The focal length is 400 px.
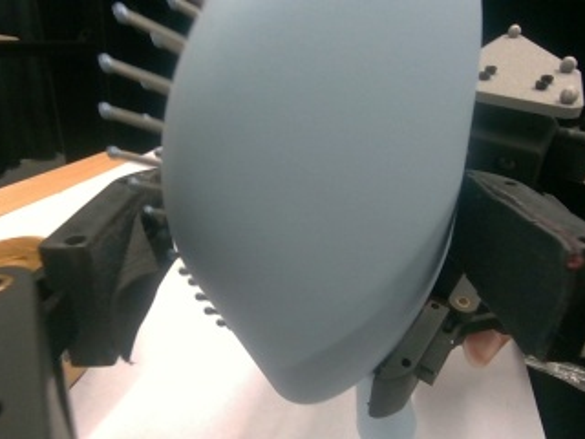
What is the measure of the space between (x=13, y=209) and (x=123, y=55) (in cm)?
113.0

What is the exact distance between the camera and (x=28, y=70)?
1898 mm

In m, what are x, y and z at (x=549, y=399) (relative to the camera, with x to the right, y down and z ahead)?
(0.180, 0.126, 0.276)

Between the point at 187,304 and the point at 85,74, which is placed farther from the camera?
the point at 85,74

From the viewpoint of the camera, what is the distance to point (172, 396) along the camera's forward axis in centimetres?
24.3

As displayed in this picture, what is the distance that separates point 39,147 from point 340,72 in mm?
2470

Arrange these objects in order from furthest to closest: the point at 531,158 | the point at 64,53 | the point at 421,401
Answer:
the point at 64,53
the point at 421,401
the point at 531,158

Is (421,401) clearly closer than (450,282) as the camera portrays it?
No

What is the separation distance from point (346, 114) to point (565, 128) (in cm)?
14.3

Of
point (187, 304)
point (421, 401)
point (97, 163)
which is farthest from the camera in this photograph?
point (97, 163)

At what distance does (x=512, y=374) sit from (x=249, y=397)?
19.7 centimetres

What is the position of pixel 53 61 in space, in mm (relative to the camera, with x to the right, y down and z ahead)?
(-803, -532, 1327)

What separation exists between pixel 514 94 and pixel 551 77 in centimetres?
1.7

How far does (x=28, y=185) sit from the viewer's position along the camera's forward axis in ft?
1.620

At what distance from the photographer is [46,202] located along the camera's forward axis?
441 mm

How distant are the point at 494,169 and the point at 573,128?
34 millimetres

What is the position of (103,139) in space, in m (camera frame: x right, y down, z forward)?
(-0.693, -0.292, 1.450)

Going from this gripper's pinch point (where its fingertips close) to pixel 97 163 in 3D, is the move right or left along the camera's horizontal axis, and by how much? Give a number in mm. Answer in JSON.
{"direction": "left", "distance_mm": 294}

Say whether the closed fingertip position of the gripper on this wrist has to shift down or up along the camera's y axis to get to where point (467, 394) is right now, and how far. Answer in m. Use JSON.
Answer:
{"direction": "down", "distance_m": 0.125}

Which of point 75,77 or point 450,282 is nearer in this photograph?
point 450,282

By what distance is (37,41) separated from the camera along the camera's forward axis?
3.757 feet

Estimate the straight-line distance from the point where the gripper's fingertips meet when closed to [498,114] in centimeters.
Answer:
10.5

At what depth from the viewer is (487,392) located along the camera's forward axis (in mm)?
276

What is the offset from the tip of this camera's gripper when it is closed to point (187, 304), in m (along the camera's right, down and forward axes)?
(-0.090, 0.073, 0.212)

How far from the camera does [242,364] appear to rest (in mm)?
271

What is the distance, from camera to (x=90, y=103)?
4.561 ft

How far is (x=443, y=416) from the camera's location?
254 millimetres
